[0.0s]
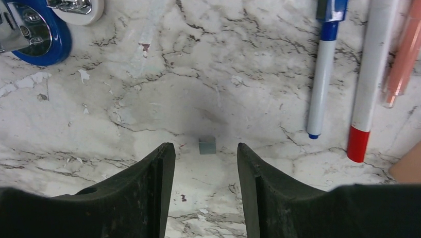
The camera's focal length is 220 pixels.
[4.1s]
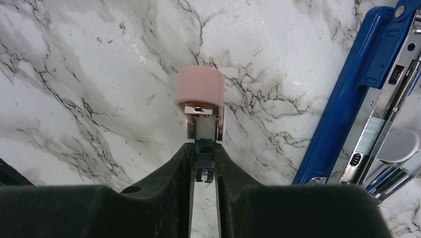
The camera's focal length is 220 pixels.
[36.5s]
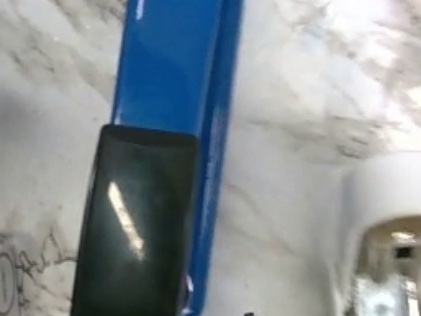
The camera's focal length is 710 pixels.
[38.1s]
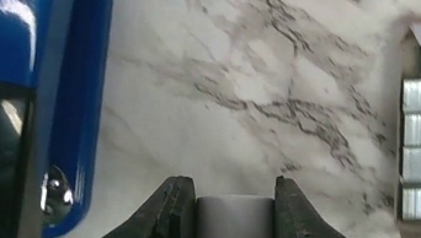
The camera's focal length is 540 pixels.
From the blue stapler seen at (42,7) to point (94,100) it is 0.05 metres.
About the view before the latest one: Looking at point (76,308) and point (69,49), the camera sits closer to point (76,308).
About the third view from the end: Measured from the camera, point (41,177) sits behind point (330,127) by 0.05 metres.
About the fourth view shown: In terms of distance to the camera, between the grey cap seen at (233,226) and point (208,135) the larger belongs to point (208,135).
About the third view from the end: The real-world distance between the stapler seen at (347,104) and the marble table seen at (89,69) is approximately 0.19 metres.
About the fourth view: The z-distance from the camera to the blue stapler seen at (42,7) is 0.16 metres.
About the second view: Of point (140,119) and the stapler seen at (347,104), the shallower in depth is the stapler seen at (347,104).
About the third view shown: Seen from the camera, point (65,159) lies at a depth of 0.23 metres.
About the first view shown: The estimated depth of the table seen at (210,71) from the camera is 0.15 metres.
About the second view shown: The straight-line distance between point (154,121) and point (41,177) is 0.13 metres.
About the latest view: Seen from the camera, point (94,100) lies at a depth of 0.20 metres.
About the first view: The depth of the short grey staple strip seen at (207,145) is 0.17 metres.
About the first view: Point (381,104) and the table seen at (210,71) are 0.12 metres apart.
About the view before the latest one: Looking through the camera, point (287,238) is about 0.23 metres away.
